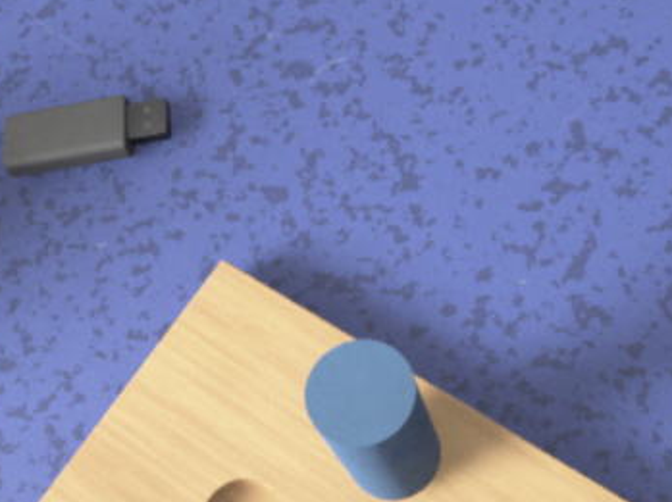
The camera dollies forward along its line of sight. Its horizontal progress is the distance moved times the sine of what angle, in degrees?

28 degrees

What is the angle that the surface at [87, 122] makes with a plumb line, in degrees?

90 degrees

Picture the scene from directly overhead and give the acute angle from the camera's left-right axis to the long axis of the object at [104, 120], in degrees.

5 degrees

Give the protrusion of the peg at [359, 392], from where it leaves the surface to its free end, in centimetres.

5 cm

